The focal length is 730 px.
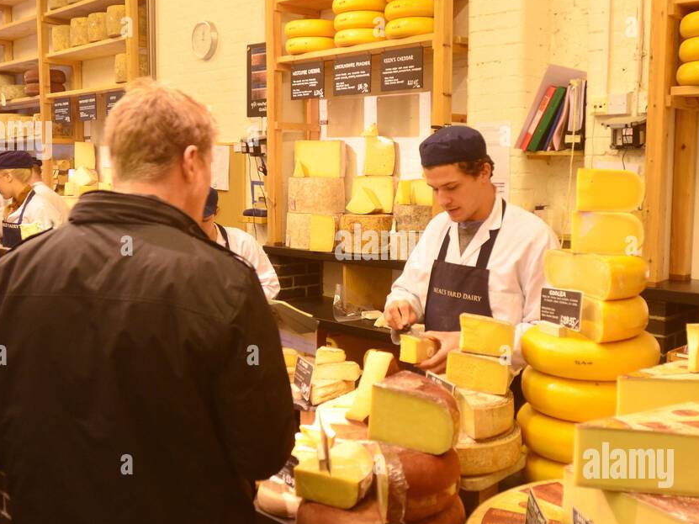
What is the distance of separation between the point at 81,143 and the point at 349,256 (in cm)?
397

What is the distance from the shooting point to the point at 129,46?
6391mm

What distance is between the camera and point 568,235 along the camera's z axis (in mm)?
3790

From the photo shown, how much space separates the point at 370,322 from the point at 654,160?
182cm

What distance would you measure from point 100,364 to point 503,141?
293 centimetres

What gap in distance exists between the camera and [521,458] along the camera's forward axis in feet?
5.61

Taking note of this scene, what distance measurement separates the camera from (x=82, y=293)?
131 cm

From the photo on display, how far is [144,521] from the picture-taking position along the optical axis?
1.33 m

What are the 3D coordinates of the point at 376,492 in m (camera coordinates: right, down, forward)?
(0.05, 0.45, 1.41)

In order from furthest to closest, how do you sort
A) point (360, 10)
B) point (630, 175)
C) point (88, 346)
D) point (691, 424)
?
point (360, 10) → point (630, 175) → point (88, 346) → point (691, 424)

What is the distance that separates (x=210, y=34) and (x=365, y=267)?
7.93 ft

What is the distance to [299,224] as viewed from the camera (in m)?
4.82

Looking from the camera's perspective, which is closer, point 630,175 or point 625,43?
point 630,175

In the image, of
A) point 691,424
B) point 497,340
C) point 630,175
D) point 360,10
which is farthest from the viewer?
point 360,10

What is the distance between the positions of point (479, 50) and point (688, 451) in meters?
3.21

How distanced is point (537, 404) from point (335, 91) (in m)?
3.17

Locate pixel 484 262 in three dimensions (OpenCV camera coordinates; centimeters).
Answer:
(52, 0, 279)

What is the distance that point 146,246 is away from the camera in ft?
4.36

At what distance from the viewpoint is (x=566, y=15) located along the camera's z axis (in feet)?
12.5

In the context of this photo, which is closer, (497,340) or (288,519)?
(288,519)

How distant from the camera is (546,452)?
1.78 meters

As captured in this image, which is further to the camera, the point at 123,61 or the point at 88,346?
the point at 123,61

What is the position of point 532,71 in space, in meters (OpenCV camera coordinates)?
(0.95, -0.99, 3.81)
